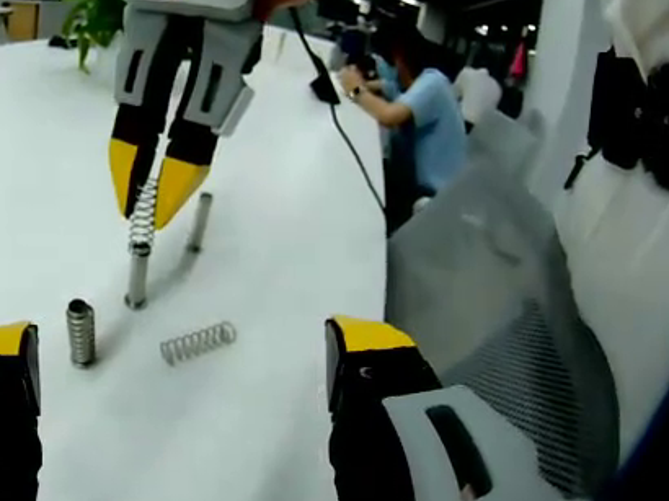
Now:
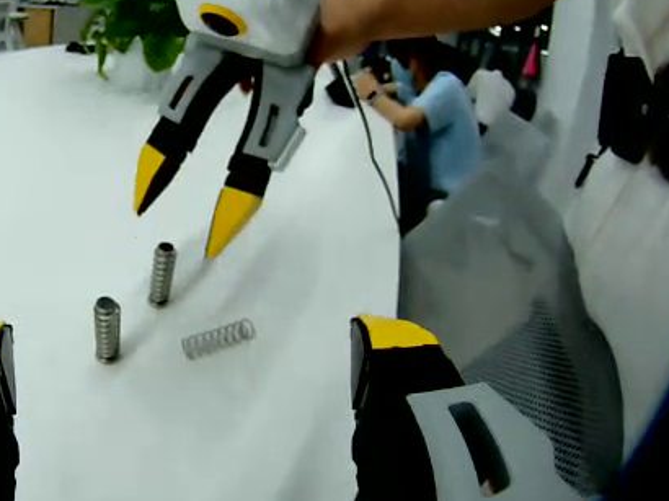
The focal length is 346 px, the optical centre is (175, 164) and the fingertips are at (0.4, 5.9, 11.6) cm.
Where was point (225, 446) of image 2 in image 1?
[207, 454]
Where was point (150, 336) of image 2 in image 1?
[128, 340]
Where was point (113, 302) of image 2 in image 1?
[86, 305]
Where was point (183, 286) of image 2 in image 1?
[159, 287]
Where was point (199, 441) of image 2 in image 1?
[182, 448]
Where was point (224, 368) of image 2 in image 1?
[205, 373]
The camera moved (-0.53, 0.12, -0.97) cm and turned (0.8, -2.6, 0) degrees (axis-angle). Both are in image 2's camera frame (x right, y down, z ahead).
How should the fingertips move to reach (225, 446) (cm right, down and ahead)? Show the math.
Match in image 1: (207, 454)
Lens distortion: too large to triangulate
Depth by eye ~ 15.5 cm
Right of the camera ~ 3.0 cm
Down from the camera ~ 16.9 cm
From the fingertips = (right, down, depth) - fingertips = (3.0, 16.9, 15.5) - (0.4, 5.9, 11.6) = (2.6, 11.0, 3.9) cm
If I closed now, would that point be between the fingertips? no
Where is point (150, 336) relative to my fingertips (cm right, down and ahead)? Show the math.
Match in image 1: (128, 340)
Lens distortion: too large to triangulate
Depth by eye ~ 22.8 cm
Right of the camera ~ -1.8 cm
Down from the camera ~ 12.5 cm
From the fingertips = (right, down, depth) - fingertips = (-1.8, 12.5, 22.8) - (0.4, 5.9, 11.6) = (-2.2, 6.6, 11.2) cm
If I closed now, would that point be between the fingertips? no
